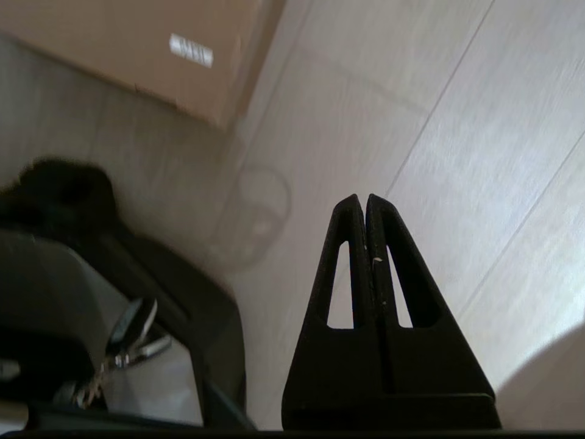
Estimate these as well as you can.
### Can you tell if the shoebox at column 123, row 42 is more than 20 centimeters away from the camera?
yes

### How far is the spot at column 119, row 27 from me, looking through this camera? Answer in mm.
approximately 377 millimeters

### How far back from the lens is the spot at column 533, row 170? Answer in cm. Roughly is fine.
approximately 52 centimeters

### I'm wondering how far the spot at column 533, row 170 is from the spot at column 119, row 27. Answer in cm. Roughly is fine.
approximately 53 centimeters

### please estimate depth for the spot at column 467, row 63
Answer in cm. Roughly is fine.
approximately 49 centimeters

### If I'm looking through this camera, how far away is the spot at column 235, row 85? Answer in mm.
approximately 392 millimeters

